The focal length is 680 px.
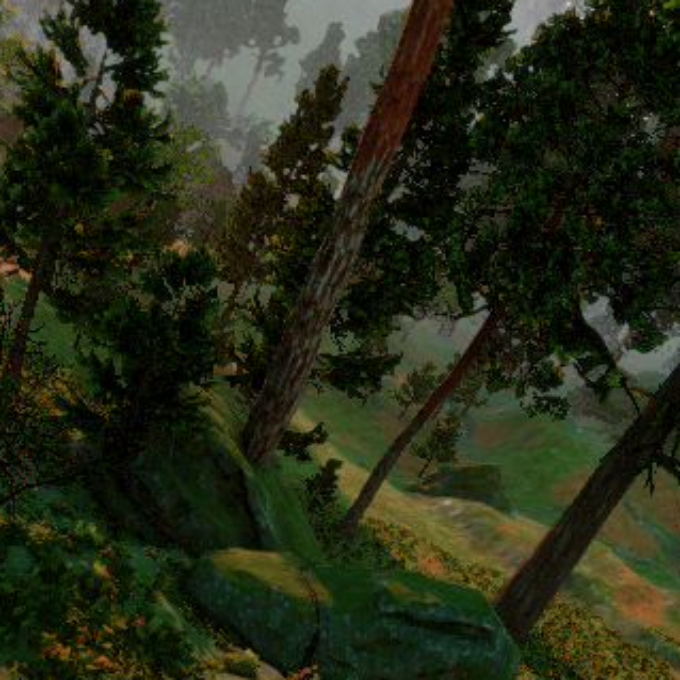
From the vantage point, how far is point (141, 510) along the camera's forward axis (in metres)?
19.9

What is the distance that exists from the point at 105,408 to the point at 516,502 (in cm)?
3563

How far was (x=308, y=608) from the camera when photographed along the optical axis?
15.1 m

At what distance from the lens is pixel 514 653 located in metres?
16.1

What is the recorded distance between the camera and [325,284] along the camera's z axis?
23211 mm

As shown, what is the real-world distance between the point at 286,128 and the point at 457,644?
47.8m

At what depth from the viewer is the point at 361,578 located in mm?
16850

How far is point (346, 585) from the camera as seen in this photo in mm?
16288

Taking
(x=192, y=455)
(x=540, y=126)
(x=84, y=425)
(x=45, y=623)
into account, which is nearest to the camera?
(x=45, y=623)

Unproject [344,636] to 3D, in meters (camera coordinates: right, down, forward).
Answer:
(0.11, 6.80, 14.85)

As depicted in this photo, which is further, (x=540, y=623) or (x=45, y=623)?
(x=540, y=623)

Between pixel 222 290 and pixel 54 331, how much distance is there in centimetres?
3275

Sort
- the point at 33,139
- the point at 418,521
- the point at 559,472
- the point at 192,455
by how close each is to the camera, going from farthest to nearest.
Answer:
the point at 559,472, the point at 418,521, the point at 33,139, the point at 192,455

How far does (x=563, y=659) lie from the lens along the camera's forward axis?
30.2 m

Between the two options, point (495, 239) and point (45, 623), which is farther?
point (495, 239)

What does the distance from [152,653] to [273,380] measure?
45.5 feet

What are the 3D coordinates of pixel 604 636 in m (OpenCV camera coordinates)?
(12.82, 14.65, 33.39)

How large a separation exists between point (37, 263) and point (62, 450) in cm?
921

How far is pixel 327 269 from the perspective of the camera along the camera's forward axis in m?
23.1

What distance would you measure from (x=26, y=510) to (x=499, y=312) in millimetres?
23245

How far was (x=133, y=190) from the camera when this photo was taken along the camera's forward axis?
88.4 ft

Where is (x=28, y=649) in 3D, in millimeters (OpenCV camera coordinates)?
(-4761, 4725, 9314)
